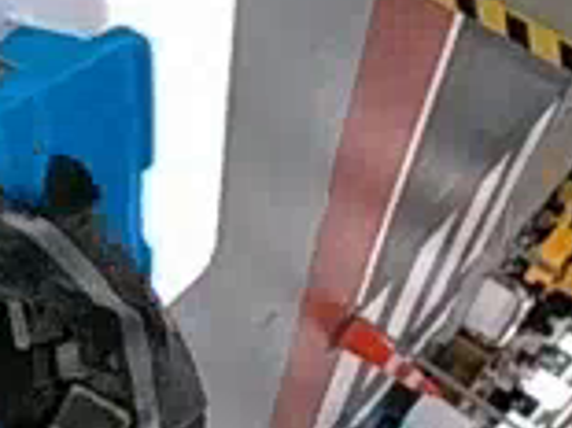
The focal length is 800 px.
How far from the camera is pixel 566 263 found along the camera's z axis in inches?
364.88

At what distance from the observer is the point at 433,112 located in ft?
13.85

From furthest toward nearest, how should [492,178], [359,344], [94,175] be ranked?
[492,178] > [359,344] > [94,175]

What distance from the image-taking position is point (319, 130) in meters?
3.13

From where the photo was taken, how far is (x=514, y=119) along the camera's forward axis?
602.9 cm

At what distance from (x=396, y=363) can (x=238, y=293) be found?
1.96 metres

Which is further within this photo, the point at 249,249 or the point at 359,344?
the point at 359,344

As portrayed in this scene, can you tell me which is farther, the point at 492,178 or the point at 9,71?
the point at 492,178

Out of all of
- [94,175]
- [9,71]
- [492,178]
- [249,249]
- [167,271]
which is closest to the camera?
[9,71]

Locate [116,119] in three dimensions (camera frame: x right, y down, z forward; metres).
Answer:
(-0.108, -0.059, 0.507)

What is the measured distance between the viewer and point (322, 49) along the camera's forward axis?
2.74 metres

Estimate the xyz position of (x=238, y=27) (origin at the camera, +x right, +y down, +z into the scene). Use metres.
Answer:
(-0.136, -0.500, 2.228)

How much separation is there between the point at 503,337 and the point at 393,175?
17.996 feet

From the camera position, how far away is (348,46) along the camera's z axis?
2.90 metres

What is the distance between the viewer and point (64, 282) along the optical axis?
1.058 feet

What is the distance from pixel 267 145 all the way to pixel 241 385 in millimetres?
1747

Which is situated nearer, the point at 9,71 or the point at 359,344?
the point at 9,71

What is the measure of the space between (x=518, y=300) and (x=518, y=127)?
334.3cm

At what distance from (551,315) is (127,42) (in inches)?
387.19

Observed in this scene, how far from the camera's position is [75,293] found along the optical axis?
324 mm

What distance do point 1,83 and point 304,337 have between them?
428.9 cm

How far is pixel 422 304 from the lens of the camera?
6.99 m

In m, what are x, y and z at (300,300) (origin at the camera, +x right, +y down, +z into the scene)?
(0.069, 0.458, 4.155)
